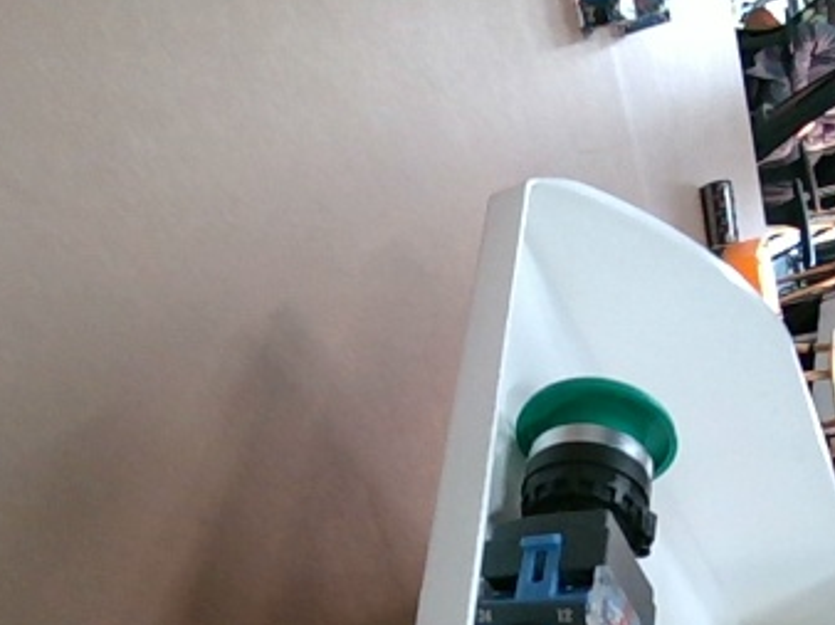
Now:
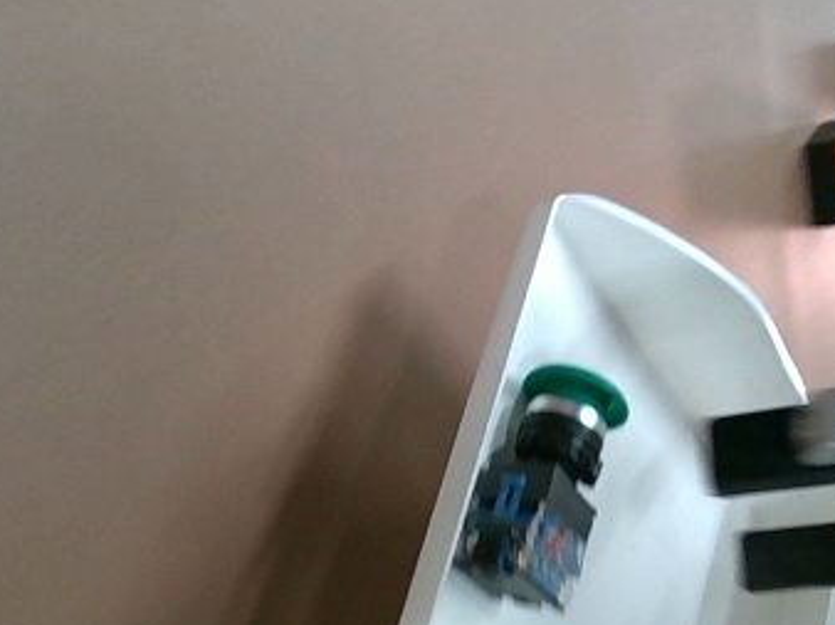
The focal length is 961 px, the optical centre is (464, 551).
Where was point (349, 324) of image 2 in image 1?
[241, 374]
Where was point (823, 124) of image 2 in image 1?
hidden
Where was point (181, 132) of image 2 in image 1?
out of view
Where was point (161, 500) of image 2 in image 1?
out of view
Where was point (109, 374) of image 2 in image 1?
out of view
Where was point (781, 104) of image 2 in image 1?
hidden
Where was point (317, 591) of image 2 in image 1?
out of view
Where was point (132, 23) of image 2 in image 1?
out of view
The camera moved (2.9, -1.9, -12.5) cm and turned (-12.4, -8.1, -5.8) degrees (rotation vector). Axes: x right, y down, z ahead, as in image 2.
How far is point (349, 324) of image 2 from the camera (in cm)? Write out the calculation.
Match in image 1: (241, 374)
Lens distortion: small
Corrected for the turn = (241, 374) rotated by (12.4, 8.1, 5.8) degrees = (401, 137)
Shift in y = 137 - 324 = -187 px
Pixels from centre = 137 - 551 = -414 px
Depth = (focal length * move down - pixels from centre * move ahead) / shift = (961 * (-1.9) - (-414) * (-12.5)) / (-187) = (-1825.9 - 5175) / (-187) = -7000.9 / (-187) = 37.4 cm
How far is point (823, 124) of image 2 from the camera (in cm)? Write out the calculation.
Match in image 1: hidden, so can't triangulate
Estimated depth ≈ 86.6 cm
